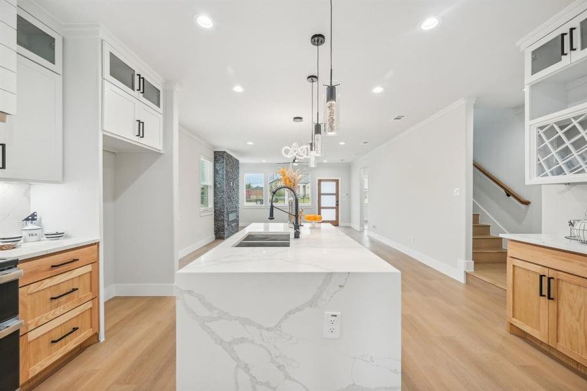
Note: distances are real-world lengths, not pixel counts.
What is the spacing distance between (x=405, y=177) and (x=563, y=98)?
3308mm

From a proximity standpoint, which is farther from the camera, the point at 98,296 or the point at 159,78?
the point at 159,78

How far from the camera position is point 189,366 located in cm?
129

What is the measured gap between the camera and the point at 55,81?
207 centimetres

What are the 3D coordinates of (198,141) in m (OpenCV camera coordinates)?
(-2.16, -1.24, 5.92)

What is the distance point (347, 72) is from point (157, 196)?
2640 millimetres

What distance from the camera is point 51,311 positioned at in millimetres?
1760

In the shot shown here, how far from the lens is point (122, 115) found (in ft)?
8.00

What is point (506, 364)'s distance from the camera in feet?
6.20

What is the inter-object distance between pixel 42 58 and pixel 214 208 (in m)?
5.27

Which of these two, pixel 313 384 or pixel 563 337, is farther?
pixel 563 337

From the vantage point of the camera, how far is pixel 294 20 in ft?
6.60

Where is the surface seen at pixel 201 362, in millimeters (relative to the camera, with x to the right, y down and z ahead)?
(-455, 822, 1286)

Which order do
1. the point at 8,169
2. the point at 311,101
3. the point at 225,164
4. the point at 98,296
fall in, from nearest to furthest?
the point at 8,169 < the point at 98,296 < the point at 311,101 < the point at 225,164

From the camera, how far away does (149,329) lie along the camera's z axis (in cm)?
240

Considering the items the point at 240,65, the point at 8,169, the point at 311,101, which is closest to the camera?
the point at 8,169

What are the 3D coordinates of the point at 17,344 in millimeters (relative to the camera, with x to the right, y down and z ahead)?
(-1503, 811, 1419)

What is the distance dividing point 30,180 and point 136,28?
1434mm

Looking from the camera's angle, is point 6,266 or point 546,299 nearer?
point 6,266

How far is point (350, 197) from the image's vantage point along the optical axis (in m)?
10.4

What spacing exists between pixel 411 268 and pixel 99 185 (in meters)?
4.43

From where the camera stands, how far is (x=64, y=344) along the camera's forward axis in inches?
72.9

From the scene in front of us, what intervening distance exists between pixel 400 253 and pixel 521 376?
12.5 ft
